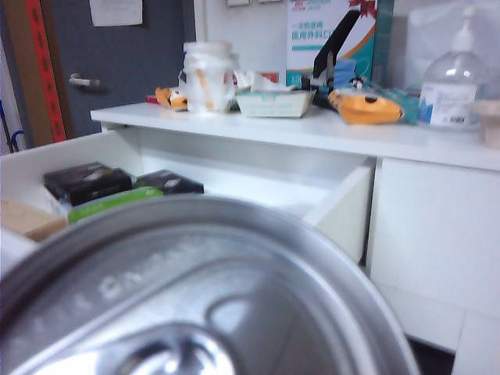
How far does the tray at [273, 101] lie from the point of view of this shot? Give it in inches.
It's about 24.1 inches away.

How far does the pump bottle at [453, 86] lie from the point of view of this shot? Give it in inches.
It's about 18.8 inches away.

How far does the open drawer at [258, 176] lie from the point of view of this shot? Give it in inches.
It's about 22.6 inches away.

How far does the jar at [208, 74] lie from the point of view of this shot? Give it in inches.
It's about 25.3 inches away.

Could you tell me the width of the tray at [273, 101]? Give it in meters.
roughly 0.042 meters

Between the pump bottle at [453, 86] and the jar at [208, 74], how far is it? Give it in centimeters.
Around 39.3 centimeters, point to point.

